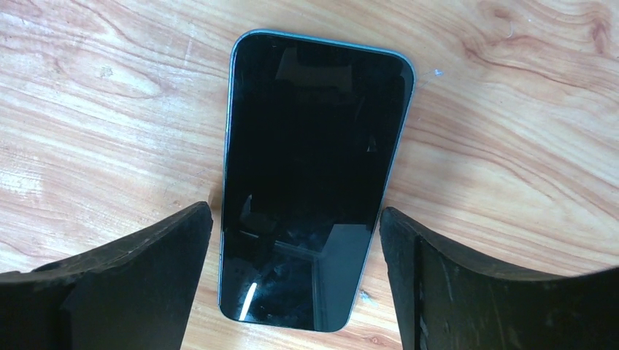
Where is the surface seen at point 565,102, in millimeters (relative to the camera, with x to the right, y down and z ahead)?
(105, -29, 126)

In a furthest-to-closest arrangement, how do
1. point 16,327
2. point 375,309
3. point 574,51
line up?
point 375,309, point 574,51, point 16,327

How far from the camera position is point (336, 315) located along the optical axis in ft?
0.574

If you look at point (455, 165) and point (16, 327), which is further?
point (455, 165)

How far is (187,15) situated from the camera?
11.9cm

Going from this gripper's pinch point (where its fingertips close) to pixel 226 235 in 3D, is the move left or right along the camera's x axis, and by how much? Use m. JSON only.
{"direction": "left", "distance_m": 0.034}

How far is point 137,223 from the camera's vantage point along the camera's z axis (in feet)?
0.523

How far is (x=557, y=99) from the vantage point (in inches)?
4.95

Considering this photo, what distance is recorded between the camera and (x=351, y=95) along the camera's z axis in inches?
4.94

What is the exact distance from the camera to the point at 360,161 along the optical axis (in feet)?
0.450

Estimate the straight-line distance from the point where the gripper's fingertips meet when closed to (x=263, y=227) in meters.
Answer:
0.017

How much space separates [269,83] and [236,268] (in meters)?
0.096

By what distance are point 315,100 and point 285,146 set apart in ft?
0.078

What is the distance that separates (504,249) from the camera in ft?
0.514

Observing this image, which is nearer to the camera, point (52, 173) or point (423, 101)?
point (423, 101)

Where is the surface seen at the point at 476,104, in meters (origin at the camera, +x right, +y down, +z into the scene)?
(0.070, -0.028, 0.128)

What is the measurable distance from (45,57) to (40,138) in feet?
0.125

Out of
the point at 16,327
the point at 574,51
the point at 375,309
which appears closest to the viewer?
the point at 16,327

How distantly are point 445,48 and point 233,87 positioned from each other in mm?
84

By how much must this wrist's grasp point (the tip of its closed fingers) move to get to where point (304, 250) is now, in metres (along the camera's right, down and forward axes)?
(0.005, 0.021, 0.008)

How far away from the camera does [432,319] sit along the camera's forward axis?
0.276 ft

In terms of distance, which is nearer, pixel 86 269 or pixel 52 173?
pixel 86 269

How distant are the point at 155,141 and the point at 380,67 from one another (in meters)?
0.102

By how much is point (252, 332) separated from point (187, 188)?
0.332 feet

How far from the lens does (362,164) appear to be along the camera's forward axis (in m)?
0.138

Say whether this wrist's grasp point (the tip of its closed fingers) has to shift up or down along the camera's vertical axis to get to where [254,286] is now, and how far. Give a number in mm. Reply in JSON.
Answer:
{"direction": "down", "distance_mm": 42}

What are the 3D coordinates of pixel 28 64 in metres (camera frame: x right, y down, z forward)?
(-0.115, -0.045, 0.129)
